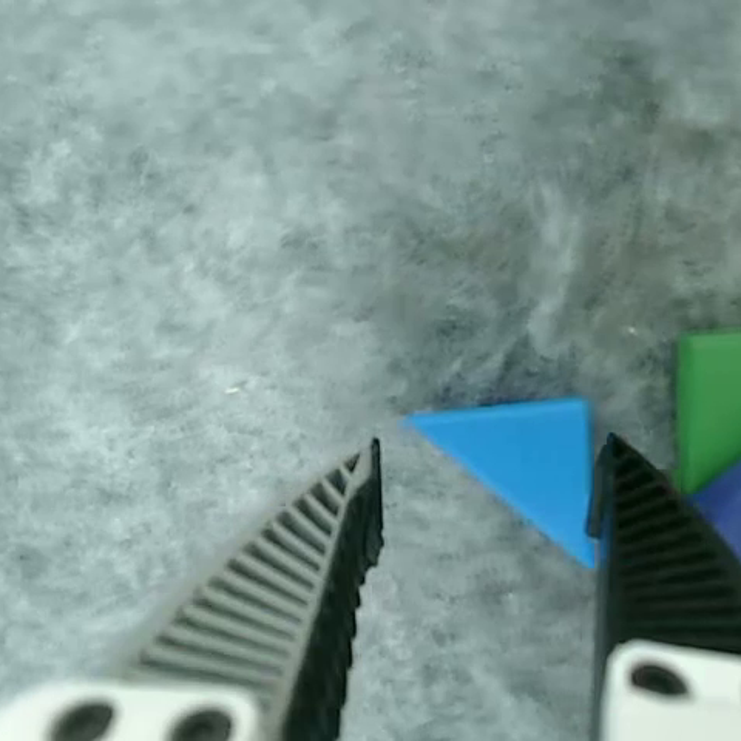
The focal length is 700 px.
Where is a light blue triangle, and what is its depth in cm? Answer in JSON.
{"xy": [528, 451], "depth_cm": 12.7}
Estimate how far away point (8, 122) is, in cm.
12.3
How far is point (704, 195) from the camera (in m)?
0.129
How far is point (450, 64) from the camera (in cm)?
12.4
